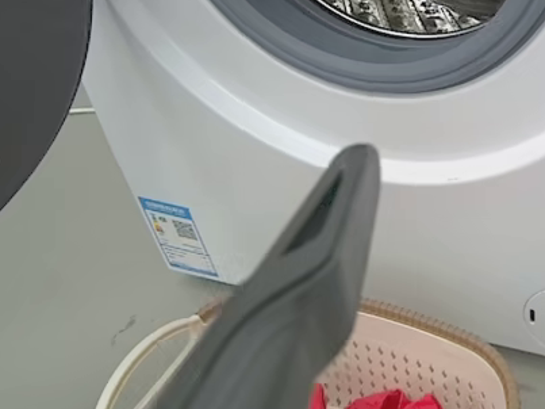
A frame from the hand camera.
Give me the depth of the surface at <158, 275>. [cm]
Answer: Approximately 93.1 cm
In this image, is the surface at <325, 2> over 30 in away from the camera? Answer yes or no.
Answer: No
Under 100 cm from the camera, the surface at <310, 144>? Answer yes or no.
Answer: Yes
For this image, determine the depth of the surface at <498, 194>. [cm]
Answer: Approximately 53.5 cm
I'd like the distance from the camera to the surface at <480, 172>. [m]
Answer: Approximately 0.533 m
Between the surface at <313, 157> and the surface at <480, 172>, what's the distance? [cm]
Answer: Approximately 16.3 cm
